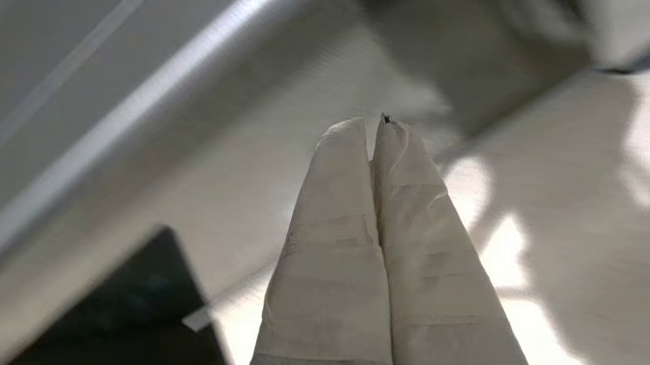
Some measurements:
**Question:** Quick one: depth of the point at column 12, row 28? Reply in plain English.
**Answer:** Maybe 18.0 centimetres.

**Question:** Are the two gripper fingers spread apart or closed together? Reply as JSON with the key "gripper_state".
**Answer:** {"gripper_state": "closed together"}

**Question:** Say the depth of the spot at column 97, row 165. Reply in plain English.
**Answer:** Its depth is about 17.4 centimetres.

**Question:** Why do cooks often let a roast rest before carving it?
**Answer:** Resting helps the meat hold on to more of its juices when it is cut.

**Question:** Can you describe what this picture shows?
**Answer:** Two pale, fabric-like gripper fingers point up from the bottom edge over a blurry, light-coloured surface with patches of bright light and shadow, a shiny metallic-looking edge at the upper left and a dark object at the lower left.

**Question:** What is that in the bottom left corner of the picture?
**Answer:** A blurry dark, angular object

